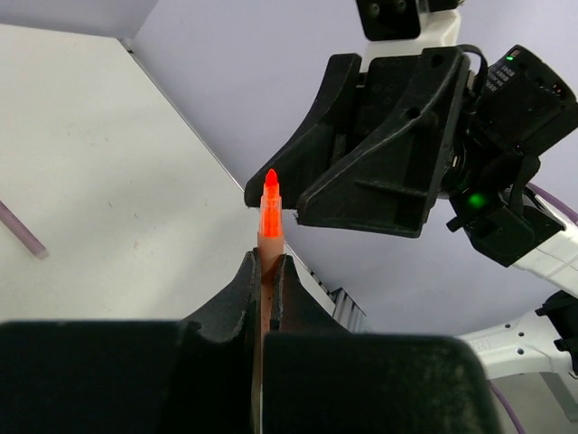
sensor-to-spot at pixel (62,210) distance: 41 cm
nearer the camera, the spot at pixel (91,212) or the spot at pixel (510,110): The spot at pixel (510,110)
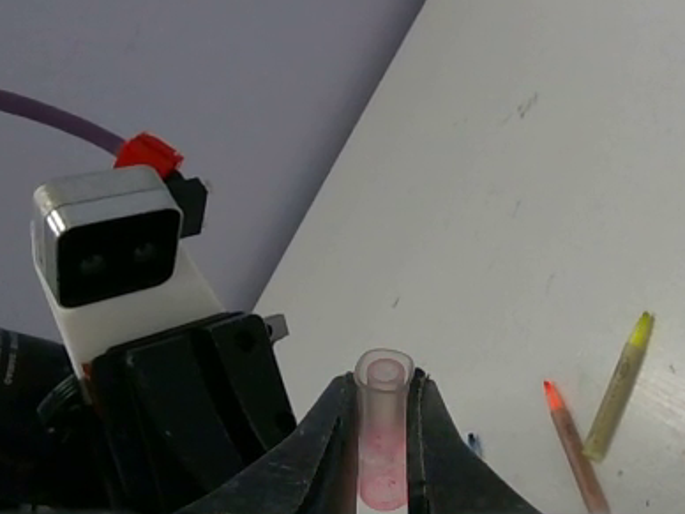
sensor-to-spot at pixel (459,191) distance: 66 cm
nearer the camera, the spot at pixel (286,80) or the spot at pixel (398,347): The spot at pixel (398,347)
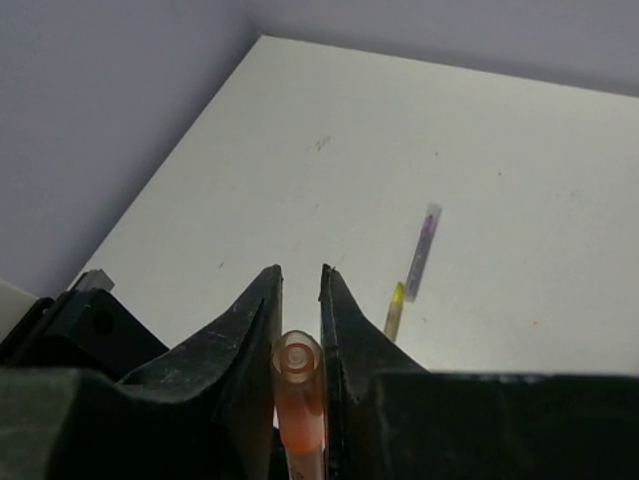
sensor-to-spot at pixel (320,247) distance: 64 cm
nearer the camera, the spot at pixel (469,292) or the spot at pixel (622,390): The spot at pixel (622,390)
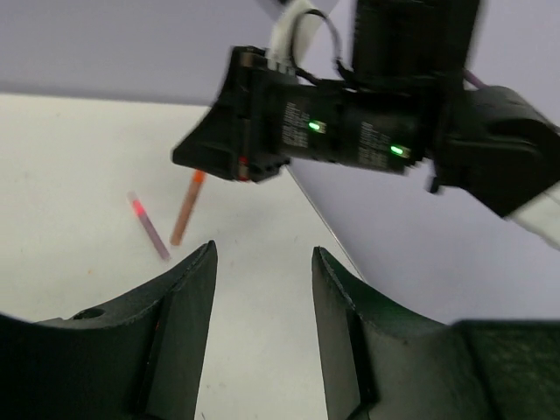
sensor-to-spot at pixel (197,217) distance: 57 cm
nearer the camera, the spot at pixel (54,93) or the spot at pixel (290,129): The spot at pixel (290,129)
